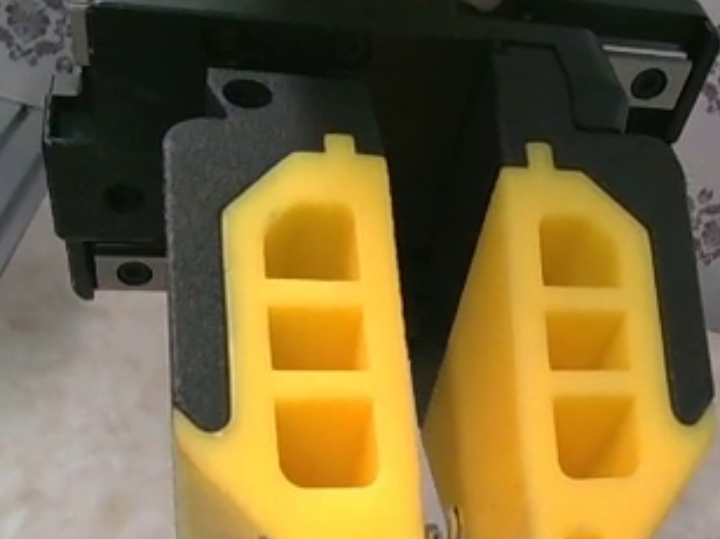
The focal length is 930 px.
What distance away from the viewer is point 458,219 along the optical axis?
5.55 inches

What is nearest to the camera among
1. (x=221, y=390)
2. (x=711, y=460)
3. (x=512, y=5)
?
(x=221, y=390)

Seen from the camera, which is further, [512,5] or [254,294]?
[512,5]

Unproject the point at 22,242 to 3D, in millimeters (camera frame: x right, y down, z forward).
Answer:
(-211, -16, 605)

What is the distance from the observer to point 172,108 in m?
0.134

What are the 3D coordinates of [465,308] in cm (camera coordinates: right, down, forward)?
(1.5, 0.6, 13.2)

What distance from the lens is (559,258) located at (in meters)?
0.122

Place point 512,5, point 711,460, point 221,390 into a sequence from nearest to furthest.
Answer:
point 221,390
point 512,5
point 711,460

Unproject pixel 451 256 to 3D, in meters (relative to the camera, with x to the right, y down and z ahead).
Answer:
(0.014, -0.002, 0.144)

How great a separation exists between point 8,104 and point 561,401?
724 mm

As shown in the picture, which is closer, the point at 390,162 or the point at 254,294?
the point at 254,294

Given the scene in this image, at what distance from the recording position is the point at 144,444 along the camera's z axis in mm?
486

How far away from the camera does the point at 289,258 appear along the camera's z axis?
0.374ft

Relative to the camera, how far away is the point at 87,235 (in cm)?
15.1

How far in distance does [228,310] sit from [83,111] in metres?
0.057

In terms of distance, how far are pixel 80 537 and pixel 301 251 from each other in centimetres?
35.6

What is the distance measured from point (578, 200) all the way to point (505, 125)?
14mm

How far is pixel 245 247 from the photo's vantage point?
4.20 inches

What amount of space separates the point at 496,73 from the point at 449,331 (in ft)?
0.135

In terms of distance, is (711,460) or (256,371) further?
(711,460)

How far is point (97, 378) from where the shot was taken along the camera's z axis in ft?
1.706

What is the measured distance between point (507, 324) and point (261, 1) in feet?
0.180

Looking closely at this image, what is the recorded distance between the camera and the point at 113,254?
0.524 feet
